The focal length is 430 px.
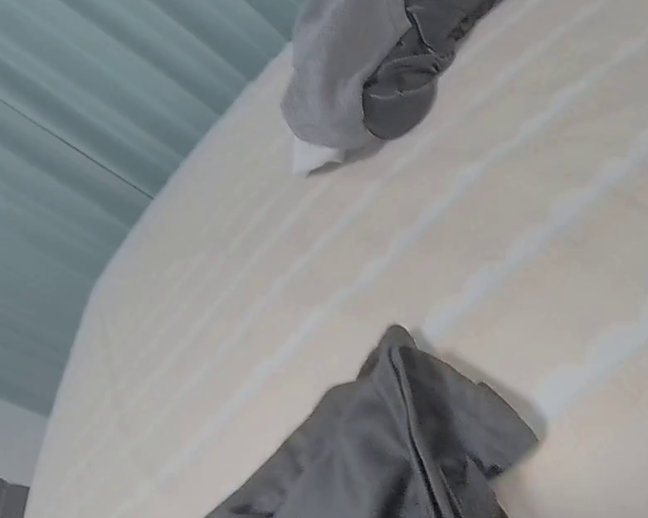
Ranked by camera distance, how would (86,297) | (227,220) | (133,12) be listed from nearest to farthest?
(227,220), (133,12), (86,297)

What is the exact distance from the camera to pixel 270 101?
0.86 m

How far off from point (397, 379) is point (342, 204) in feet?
0.71

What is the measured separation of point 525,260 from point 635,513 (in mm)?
129

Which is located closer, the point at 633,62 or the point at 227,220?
the point at 633,62

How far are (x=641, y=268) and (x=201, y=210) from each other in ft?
2.36

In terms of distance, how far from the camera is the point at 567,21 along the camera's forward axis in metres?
0.29

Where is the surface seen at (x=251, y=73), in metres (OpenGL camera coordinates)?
(-0.265, 0.658, -1.517)

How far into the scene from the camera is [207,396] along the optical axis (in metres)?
0.38

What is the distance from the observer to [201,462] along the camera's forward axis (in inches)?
12.88

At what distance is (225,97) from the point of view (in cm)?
155.1

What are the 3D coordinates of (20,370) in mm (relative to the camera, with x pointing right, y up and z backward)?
(-1652, -514, -2055)

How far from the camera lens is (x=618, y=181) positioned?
0.18m

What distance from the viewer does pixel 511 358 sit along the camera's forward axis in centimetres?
17.6

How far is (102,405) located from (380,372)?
0.63 m

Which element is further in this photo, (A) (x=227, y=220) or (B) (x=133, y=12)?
(B) (x=133, y=12)

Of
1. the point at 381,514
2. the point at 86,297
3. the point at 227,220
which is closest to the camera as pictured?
the point at 381,514

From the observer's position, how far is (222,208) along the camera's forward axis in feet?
2.18

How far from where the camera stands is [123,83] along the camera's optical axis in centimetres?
146.9

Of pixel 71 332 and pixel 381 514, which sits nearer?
pixel 381 514

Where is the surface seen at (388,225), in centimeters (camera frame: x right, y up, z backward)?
(4.5, 2.4, -30.5)

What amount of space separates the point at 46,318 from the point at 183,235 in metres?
1.61

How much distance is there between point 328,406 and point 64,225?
1.84 meters
